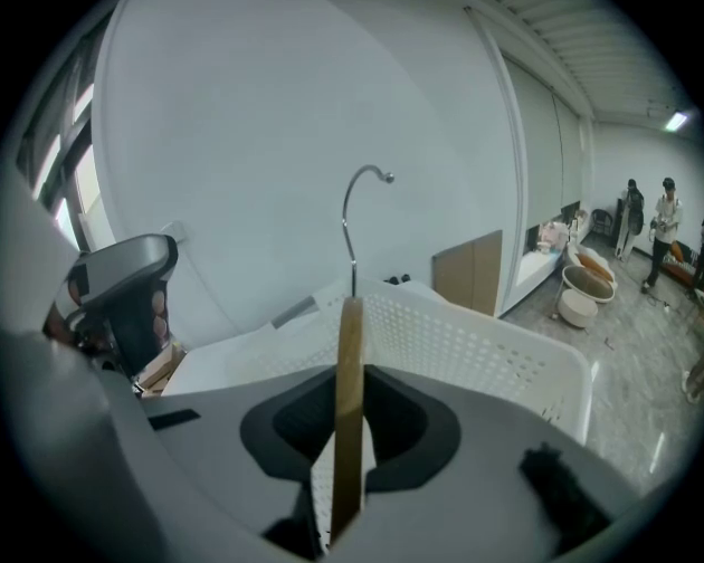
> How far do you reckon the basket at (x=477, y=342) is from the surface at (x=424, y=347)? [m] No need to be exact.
Around 0.10 m.
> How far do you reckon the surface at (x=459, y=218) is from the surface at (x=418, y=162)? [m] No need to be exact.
Around 0.38 m.
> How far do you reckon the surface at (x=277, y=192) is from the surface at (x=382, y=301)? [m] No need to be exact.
Around 0.56 m.
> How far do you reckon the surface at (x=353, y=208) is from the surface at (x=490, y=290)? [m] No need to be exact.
Around 1.20 m.
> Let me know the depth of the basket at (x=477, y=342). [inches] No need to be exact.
The depth is 6 in.
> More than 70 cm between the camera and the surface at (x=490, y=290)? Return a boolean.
true
